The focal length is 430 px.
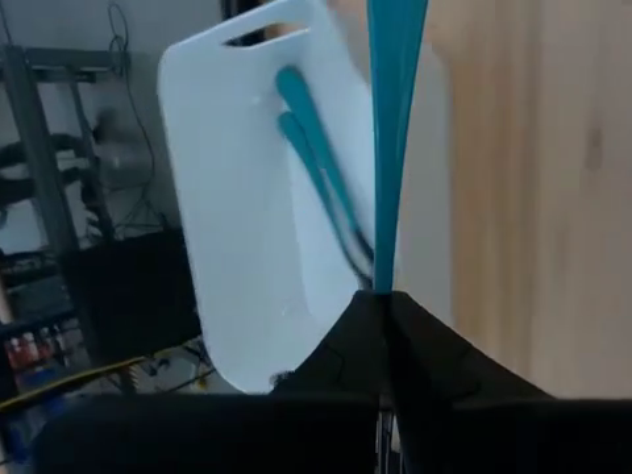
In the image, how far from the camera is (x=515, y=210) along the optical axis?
193 mm

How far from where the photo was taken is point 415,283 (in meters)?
0.204

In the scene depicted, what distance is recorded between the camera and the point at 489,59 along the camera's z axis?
0.185m

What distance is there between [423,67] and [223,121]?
0.124 metres

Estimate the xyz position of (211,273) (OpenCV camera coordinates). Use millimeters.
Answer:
(-64, 23, 271)

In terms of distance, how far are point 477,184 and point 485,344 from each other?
0.086m

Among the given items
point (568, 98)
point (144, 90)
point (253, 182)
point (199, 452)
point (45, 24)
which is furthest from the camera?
point (45, 24)

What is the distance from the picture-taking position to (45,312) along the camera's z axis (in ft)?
8.275

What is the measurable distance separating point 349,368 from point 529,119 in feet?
0.526

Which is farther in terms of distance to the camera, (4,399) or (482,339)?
(4,399)

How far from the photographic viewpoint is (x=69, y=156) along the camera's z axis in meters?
2.502

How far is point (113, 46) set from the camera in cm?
245.4

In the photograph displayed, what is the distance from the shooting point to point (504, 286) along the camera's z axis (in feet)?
0.674

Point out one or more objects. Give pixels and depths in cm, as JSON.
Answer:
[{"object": "blue-handled utensil", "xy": [393, 125], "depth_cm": 9.2}]

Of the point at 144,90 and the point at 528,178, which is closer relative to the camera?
the point at 528,178

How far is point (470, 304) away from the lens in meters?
0.223

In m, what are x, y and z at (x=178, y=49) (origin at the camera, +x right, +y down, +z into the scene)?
(-0.068, -0.093, 0.218)

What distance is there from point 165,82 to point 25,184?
2.699 m
